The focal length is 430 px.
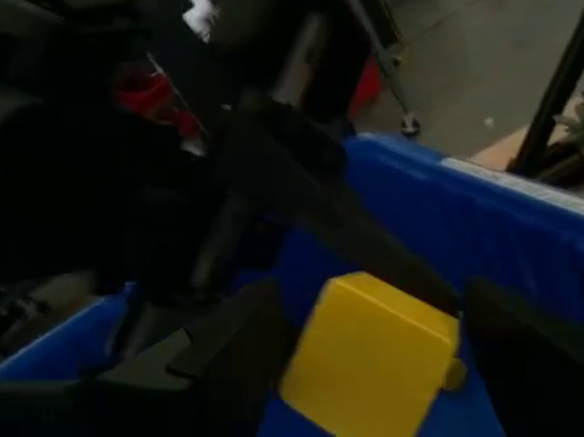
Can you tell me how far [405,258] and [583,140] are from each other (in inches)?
16.48

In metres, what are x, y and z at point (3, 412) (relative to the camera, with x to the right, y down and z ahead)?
(-0.024, 0.016, 0.038)

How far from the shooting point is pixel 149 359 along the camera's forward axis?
6.5 cm

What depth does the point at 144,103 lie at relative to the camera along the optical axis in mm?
2953

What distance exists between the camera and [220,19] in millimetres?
137

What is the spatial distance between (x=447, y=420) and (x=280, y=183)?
293 millimetres

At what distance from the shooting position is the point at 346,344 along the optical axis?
0.103 meters

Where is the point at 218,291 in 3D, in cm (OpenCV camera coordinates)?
(-2.7, 2.7, 16.3)

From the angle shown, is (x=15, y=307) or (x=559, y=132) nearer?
(x=559, y=132)

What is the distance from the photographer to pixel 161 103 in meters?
3.064

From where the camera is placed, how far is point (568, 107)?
0.453 meters

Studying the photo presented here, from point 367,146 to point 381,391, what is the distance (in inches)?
10.84

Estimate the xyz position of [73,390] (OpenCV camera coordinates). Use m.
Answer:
(-0.018, 0.014, 0.037)

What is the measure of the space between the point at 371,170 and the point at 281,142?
224 mm

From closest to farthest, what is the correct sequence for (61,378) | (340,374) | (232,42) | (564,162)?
(340,374) < (232,42) < (61,378) < (564,162)

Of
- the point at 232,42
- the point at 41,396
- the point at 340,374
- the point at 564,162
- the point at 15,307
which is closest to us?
the point at 41,396

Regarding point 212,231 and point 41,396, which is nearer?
point 41,396

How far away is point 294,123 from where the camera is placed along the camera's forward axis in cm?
15.0

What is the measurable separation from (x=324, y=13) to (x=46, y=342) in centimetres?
37.2

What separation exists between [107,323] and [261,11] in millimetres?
333

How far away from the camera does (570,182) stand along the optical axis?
478 millimetres

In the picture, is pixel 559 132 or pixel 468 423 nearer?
pixel 468 423

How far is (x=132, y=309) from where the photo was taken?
0.156 metres
